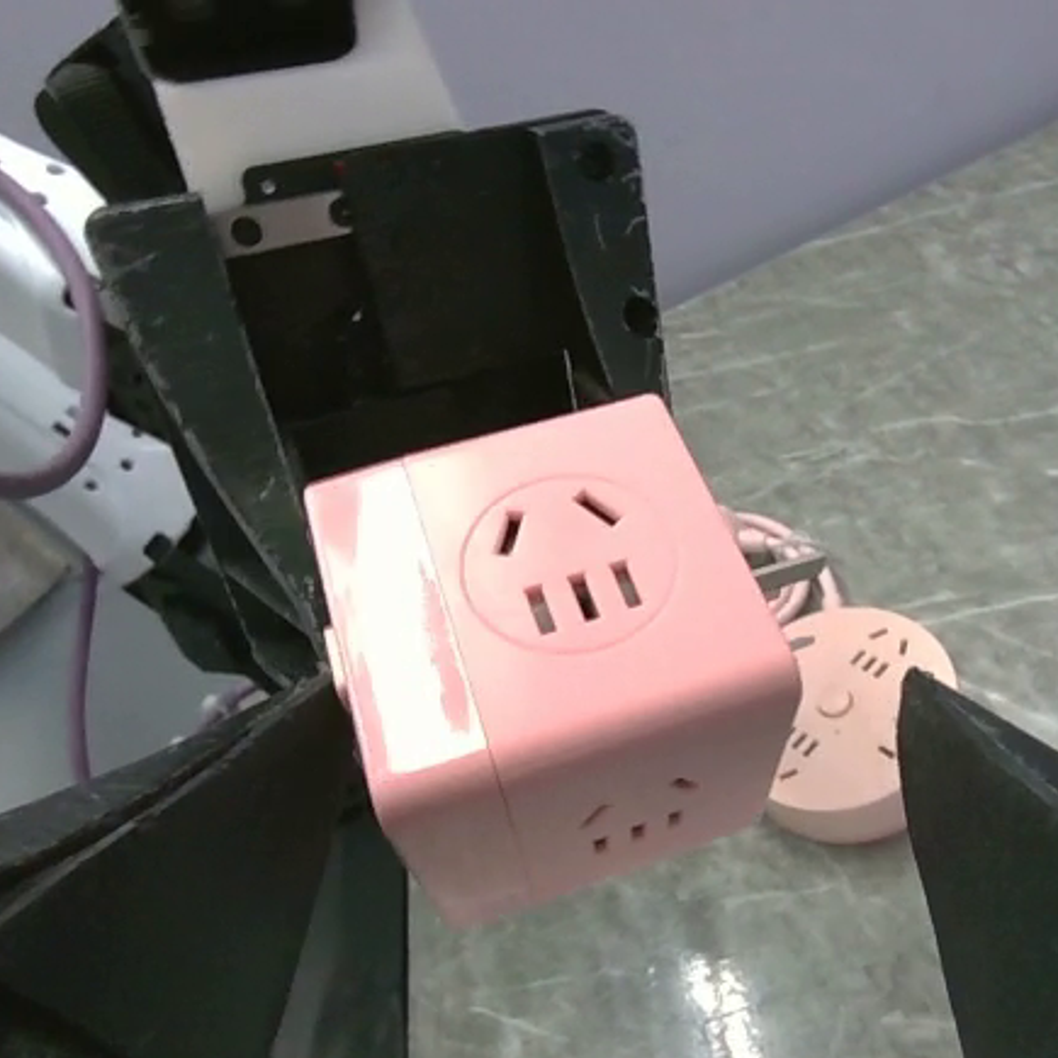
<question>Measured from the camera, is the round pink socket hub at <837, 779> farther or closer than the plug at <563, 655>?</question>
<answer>farther</answer>
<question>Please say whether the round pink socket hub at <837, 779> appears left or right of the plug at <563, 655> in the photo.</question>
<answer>right</answer>
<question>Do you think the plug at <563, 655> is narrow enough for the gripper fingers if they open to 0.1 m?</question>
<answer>Yes</answer>
